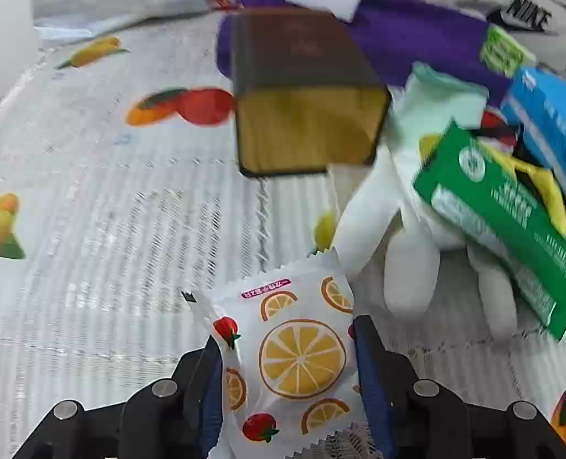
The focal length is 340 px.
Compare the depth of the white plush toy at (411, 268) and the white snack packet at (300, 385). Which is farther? the white plush toy
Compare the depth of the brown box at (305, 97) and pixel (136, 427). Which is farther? the brown box at (305, 97)
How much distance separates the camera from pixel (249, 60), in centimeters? approx. 16.4 centimeters
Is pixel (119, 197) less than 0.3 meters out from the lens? yes
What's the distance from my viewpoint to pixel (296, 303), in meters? approx. 0.114 meters
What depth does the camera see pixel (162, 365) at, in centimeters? approx. 13.2 centimeters
